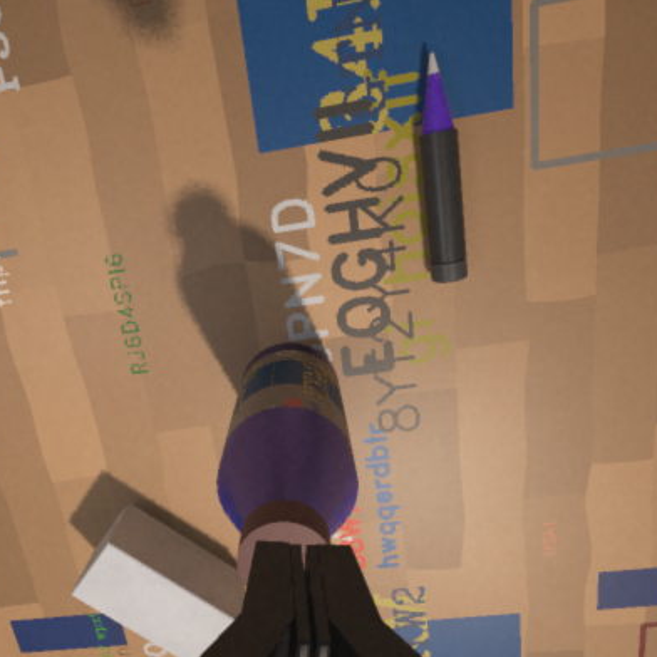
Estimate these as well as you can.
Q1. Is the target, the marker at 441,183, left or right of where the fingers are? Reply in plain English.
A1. Horizontally, the marker at 441,183 is offset from the gripper to the right.

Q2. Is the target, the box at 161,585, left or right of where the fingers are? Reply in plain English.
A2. Horizontally, the box at 161,585 is offset from the gripper to the left.

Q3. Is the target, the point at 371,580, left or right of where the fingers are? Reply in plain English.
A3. Horizontally, the point at 371,580 is offset from the gripper to the right.

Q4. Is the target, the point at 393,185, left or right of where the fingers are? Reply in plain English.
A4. Horizontally, the point at 393,185 is offset from the gripper to the right.

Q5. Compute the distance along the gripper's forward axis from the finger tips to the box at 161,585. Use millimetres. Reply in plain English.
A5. The along-axis distance from the fingertips to the box at 161,585 works out to 183 millimetres.

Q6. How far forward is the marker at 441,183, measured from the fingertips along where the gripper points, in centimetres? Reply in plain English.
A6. To be level with the marker at 441,183, the gripper must still advance 20.1 centimetres.

